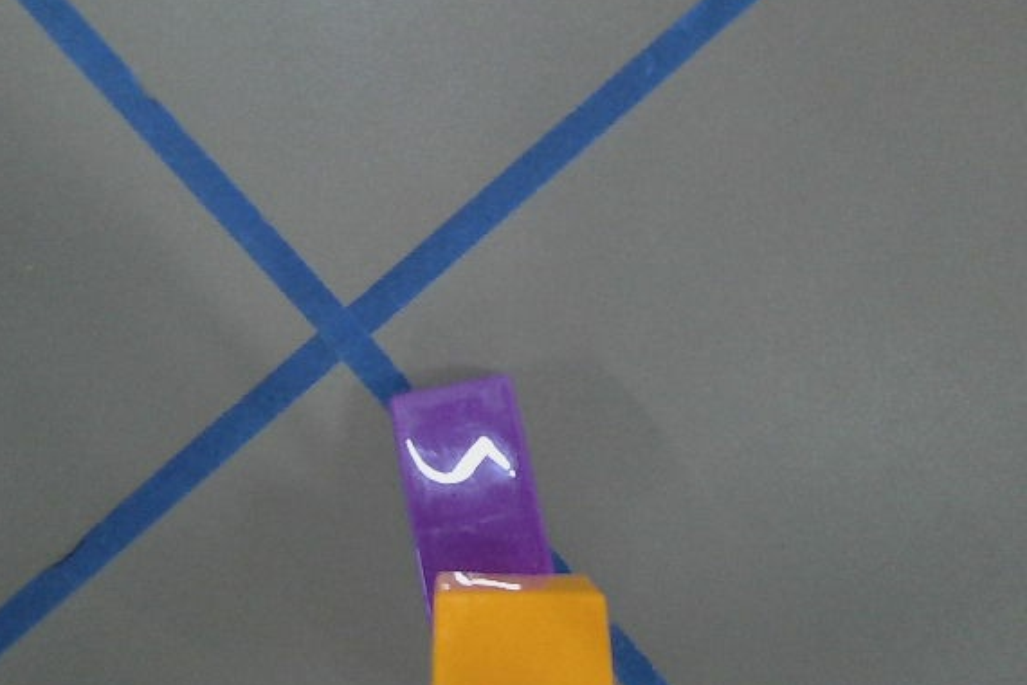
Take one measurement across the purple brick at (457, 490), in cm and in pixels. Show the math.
Real size ≈ 3.0 cm
Edge pixels: (407, 500), (531, 476)
Size in the image = sqrt((531 - 407)^2 + (500 - 476)^2) = 126 px
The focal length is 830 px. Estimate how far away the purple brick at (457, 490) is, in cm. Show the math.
Distance = focal length * real size / size in the image = 830 * 3.0 / 126 = 19.8 cm
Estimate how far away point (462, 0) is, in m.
0.22
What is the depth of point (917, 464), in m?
0.23
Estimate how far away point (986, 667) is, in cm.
23.2
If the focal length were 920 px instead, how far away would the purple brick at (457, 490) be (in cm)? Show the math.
Distance = focal length * real size / size in the image = 920 * 3.0 / 126 = 21.9 cm
